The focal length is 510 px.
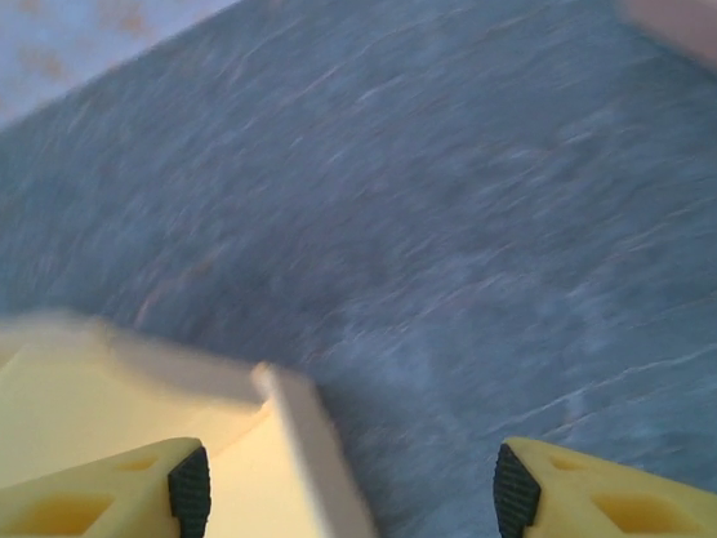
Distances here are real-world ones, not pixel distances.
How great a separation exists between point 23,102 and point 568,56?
0.64 metres

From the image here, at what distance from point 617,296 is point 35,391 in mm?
228

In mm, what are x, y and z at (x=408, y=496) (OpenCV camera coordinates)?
(22, 103, 227)

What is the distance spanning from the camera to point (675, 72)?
22.8 centimetres

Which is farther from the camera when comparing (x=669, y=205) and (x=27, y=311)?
(x=27, y=311)

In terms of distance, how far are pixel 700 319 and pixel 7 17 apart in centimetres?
62.0

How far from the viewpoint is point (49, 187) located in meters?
0.51

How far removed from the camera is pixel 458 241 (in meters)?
0.26

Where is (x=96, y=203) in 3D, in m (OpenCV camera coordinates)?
(-0.240, -0.060, 0.453)

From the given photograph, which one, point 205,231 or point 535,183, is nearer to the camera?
point 535,183

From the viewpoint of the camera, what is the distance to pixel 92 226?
0.44m

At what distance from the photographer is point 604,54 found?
0.814 feet

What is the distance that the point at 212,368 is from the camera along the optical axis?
220 mm

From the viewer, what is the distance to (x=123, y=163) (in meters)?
0.45

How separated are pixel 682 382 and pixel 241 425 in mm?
198

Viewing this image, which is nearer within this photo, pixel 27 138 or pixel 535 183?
pixel 535 183

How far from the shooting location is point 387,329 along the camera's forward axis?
260mm
